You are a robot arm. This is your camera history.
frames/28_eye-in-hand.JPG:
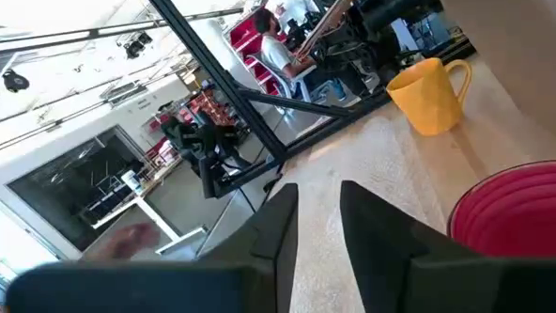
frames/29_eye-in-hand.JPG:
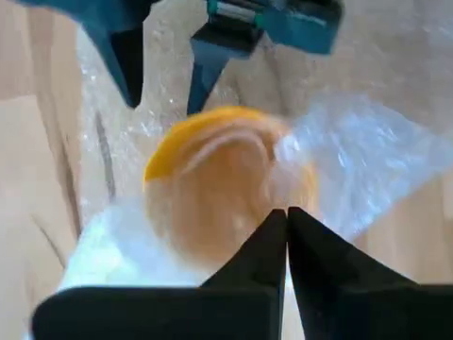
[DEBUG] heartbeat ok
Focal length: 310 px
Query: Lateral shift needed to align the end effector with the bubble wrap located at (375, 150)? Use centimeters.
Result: right: 8.4
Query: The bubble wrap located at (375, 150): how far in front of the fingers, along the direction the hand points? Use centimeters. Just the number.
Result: 15.1
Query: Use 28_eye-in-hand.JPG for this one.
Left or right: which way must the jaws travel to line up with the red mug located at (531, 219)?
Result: right
